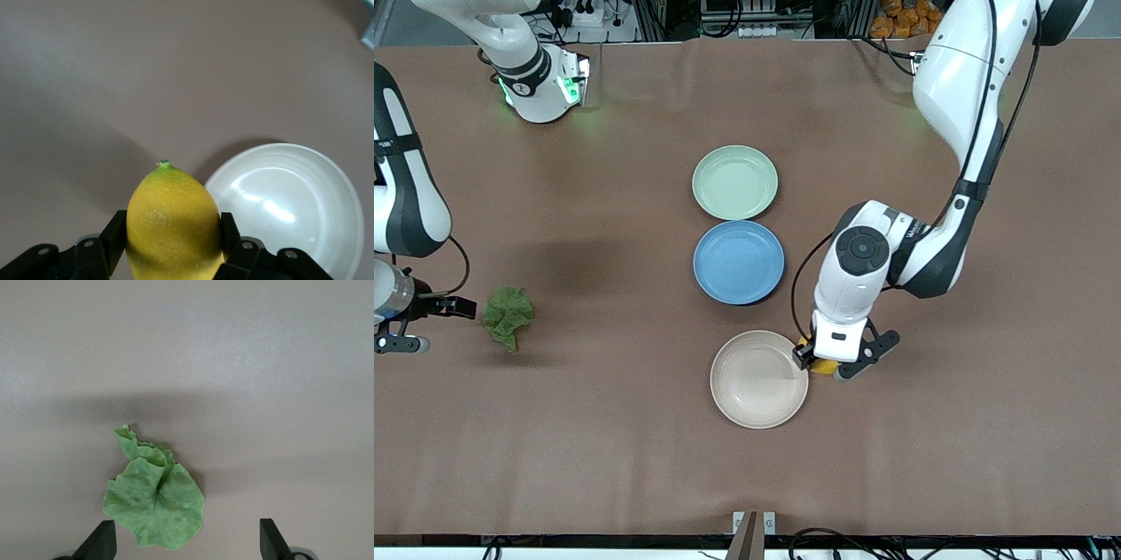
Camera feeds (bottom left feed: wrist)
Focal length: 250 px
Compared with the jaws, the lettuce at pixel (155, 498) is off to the left.
